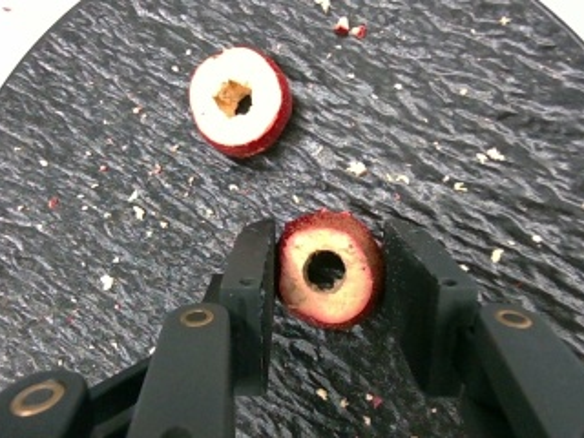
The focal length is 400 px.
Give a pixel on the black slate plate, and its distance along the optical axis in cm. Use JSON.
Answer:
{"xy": [500, 183], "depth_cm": 10.5}

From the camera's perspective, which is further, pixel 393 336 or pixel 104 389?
pixel 393 336

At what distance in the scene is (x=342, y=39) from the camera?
0.12 m

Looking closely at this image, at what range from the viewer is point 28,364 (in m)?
0.13

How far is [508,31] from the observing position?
102 millimetres

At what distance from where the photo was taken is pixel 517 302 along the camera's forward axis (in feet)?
0.34

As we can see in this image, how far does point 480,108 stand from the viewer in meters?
0.11

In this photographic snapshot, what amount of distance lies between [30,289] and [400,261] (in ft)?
0.40

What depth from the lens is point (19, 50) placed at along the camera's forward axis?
158mm

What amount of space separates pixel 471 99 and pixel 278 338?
0.09 meters

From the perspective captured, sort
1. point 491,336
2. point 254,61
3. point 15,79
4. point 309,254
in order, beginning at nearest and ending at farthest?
point 491,336, point 309,254, point 254,61, point 15,79

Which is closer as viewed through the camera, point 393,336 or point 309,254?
point 309,254

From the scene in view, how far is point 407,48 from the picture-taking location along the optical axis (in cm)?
11.1

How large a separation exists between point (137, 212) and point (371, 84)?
84 millimetres

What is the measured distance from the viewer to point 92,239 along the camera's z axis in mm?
132

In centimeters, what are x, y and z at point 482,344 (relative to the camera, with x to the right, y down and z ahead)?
(3.0, 2.0, 6.3)

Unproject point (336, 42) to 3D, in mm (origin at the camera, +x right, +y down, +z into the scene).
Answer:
(13, -52, 117)
